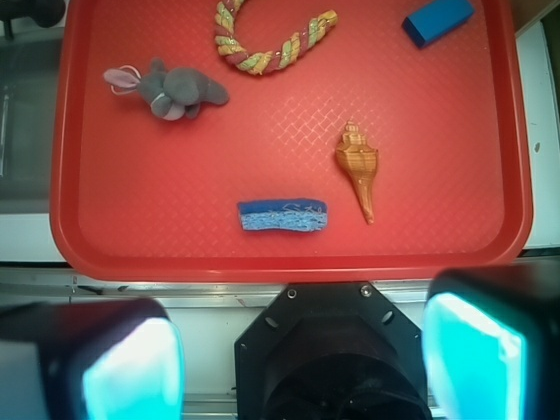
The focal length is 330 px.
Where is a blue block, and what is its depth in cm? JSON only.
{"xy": [439, 16], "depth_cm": 29.8}
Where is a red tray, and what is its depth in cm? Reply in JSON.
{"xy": [300, 264], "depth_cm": 27.2}
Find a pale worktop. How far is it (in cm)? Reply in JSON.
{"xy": [545, 140], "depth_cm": 30.4}
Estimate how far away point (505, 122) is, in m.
0.294
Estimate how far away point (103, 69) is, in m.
0.296
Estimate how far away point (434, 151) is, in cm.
29.4
